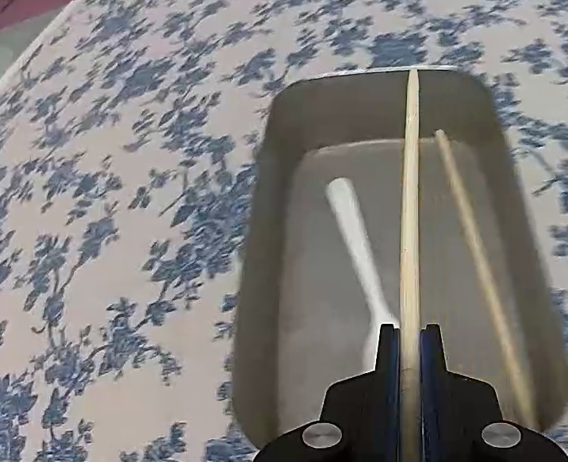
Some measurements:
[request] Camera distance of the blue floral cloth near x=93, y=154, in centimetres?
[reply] The blue floral cloth near x=93, y=154 sits about 37.1 centimetres away.
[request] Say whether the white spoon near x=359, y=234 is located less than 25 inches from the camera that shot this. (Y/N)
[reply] Y
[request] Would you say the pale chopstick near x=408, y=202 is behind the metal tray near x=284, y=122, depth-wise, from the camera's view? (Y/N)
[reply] N
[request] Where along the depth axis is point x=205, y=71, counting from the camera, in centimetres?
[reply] The camera is 41.0 centimetres from point x=205, y=71.
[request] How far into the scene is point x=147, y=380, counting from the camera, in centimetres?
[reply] About 24.0 centimetres from the camera.
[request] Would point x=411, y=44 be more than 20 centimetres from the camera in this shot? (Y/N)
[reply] Y
